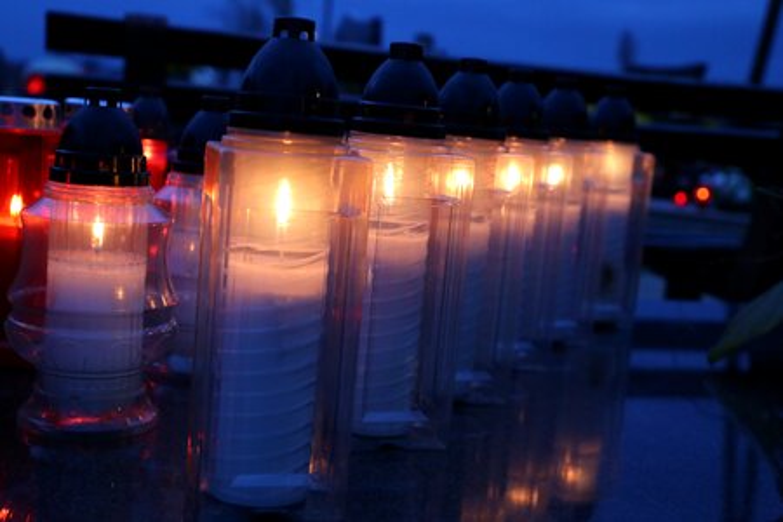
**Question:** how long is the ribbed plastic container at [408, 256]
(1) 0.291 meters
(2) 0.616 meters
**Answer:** (1) 0.291 meters

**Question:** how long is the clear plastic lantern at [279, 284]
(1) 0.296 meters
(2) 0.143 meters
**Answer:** (1) 0.296 meters

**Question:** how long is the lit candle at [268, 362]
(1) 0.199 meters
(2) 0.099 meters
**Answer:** (1) 0.199 meters

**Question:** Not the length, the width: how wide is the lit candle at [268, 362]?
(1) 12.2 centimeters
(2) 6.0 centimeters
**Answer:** (2) 6.0 centimeters

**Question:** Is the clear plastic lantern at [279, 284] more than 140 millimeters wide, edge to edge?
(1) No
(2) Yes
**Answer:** (1) No

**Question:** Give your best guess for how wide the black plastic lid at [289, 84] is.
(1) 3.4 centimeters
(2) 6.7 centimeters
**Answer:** (2) 6.7 centimeters

